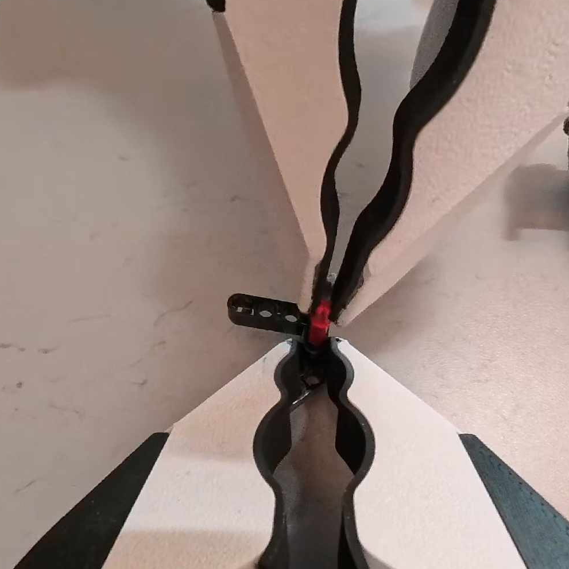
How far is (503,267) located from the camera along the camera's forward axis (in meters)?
0.161

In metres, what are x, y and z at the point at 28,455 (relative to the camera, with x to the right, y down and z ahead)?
(-0.083, 0.058, 0.148)

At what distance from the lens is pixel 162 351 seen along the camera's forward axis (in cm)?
16.1

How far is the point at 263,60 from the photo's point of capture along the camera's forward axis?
87mm

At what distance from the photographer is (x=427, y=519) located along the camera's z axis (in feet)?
0.221

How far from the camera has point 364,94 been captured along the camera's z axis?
204 mm

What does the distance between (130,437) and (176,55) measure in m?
0.162

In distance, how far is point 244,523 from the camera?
6.8 cm

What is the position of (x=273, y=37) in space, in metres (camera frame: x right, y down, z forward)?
(-0.001, -0.037, 0.085)

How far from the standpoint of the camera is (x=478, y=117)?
0.086 meters

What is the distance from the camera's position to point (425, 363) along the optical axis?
147 mm

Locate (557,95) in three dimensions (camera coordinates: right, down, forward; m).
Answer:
(0.046, -0.029, 0.083)

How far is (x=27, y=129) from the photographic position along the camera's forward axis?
216 millimetres
